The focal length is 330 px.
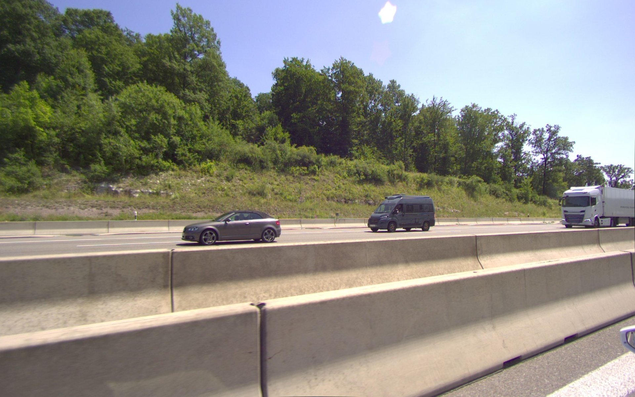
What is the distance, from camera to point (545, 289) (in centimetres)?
375

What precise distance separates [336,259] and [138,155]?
31.5 metres

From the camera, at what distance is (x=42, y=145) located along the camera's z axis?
93.3ft

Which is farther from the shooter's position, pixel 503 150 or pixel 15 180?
pixel 503 150

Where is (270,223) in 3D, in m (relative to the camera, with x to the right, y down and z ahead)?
(-2.20, 0.95, 14.54)

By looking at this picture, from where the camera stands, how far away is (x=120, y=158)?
28339 mm

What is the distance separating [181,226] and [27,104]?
54.9 feet

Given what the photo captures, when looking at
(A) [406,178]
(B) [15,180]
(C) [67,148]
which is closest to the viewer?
(B) [15,180]

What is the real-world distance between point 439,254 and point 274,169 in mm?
33843

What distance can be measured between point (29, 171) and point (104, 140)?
5844 millimetres

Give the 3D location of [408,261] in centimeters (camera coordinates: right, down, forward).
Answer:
(162, 108, 597)

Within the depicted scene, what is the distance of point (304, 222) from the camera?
1537 cm

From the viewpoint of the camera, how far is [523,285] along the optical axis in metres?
3.56

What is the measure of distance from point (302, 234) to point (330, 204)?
21133mm

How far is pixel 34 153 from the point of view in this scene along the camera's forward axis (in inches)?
1056

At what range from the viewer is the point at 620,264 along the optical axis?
4.99 m

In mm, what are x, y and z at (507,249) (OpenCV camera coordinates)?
(4406, 1105, 7634)

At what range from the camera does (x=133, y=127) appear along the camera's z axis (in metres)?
30.0

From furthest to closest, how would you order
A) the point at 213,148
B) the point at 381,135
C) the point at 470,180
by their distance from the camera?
the point at 381,135 → the point at 470,180 → the point at 213,148

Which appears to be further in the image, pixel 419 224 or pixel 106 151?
pixel 106 151

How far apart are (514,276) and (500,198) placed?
196 ft

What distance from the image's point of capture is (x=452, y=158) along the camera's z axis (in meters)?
74.2

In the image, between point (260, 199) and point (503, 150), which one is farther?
point (503, 150)
